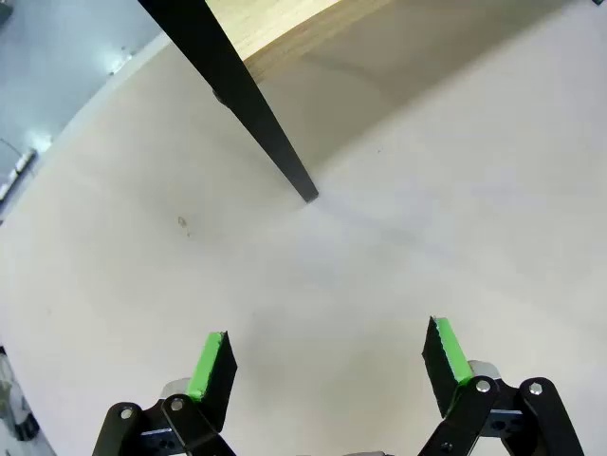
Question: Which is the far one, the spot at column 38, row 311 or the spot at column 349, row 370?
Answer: The spot at column 38, row 311.

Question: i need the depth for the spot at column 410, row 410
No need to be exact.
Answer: 23 centimeters.

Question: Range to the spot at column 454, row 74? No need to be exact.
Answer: 25 centimeters.

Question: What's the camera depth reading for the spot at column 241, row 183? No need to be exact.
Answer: 26 centimeters.

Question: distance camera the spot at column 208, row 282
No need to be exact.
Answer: 26 centimeters.

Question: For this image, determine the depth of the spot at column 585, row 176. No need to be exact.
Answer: 23 centimeters.

